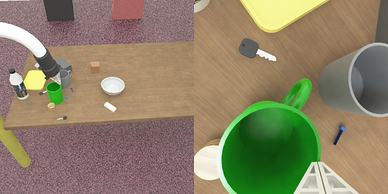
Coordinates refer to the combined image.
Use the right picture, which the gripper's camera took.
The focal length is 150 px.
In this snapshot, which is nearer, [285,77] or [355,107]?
[355,107]

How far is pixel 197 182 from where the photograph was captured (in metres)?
0.20

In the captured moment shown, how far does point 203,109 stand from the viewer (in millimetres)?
202

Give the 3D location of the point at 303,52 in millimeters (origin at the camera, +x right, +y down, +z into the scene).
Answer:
(20, -68, 229)

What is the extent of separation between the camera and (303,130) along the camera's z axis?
0.16m

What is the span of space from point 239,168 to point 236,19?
0.606 feet

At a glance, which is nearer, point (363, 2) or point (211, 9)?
point (211, 9)

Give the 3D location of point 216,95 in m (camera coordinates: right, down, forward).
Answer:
(-0.097, -0.002, 0.205)

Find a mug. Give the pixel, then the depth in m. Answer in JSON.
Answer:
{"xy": [269, 146], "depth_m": 0.215}

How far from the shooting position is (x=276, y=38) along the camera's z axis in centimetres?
22.1

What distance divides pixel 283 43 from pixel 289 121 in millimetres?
115

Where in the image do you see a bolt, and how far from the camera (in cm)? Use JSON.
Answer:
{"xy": [339, 134], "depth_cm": 23.3}

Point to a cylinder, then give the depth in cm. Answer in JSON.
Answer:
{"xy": [207, 161], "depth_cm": 17.6}

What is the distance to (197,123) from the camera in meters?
0.20

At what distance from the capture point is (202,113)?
0.662 feet

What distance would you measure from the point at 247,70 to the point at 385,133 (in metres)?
0.25

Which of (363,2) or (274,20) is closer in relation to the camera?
(274,20)

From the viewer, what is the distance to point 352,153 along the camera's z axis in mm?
246

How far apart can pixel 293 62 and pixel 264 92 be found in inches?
2.44

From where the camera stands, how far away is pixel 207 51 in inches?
8.00

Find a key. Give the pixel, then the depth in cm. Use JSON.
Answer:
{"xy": [253, 50], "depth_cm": 21.1}
